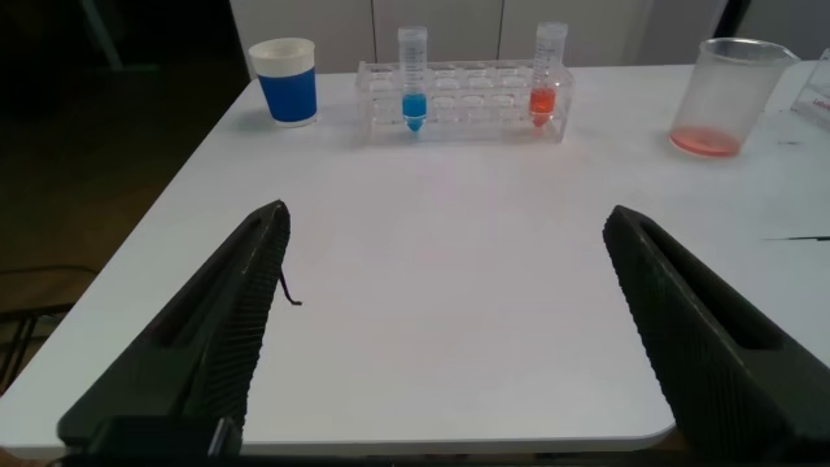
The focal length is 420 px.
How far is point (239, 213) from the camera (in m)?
0.41
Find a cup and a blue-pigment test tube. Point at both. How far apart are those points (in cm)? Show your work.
Cup: pixel (280, 56), depth ≈ 47.5 cm
Blue-pigment test tube: pixel (410, 34), depth ≈ 44.0 cm
Gap across the image ≈ 14.8 cm
Depth gap = 47.5 - 44.0 = 3.5 cm
Total distance = √(gap across the image² + depth gap²) = √(14.8² + 3.5²) = 15.2 cm
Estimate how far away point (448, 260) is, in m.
0.35
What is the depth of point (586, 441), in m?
0.24
